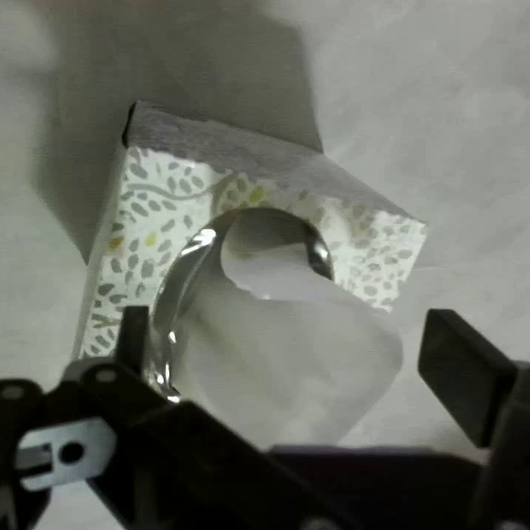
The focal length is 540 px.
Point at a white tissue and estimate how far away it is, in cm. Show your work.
Pixel: (293, 346)
Opposite edges: (199, 289), (369, 407)
Size in pixels = √((369 - 199)² + (407 - 289)²) = 207 px
Physical size ≈ 7.2 cm
Distance from the camera = focal length · physical size / size in pixels = 540 · 7.2 / 207 = 18.8 cm
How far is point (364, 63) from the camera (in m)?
0.30
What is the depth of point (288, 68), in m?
0.30
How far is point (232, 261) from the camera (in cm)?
18.5
